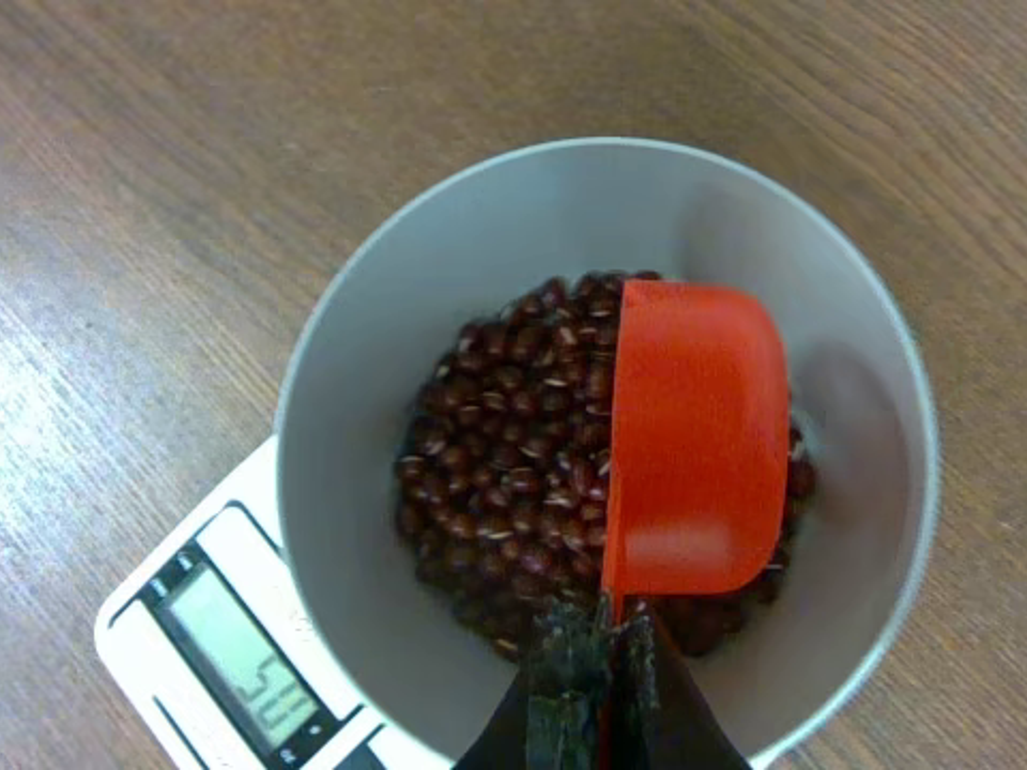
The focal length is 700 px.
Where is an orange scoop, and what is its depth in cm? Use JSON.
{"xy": [698, 403], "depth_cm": 10.9}
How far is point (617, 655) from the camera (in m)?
0.080
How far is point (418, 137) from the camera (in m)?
0.235
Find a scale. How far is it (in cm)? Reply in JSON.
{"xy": [247, 702], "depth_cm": 18.6}
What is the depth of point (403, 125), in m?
0.236
